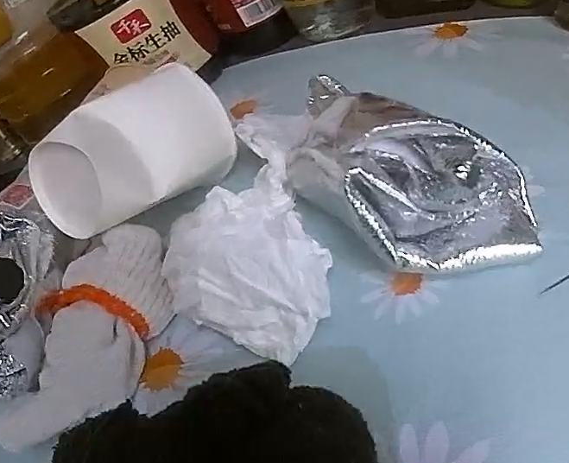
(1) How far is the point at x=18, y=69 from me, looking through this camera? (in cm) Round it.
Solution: The camera is 38 centimetres from the point at x=18, y=69.
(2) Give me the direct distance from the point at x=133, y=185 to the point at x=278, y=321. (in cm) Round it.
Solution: I'd say 10 centimetres.
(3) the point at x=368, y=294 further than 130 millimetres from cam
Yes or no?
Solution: Yes.
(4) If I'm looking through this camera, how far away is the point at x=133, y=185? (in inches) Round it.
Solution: 10 inches or so.
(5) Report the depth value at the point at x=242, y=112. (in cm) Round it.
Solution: Close to 35 centimetres.
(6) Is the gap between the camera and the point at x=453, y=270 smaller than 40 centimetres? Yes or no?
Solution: Yes.
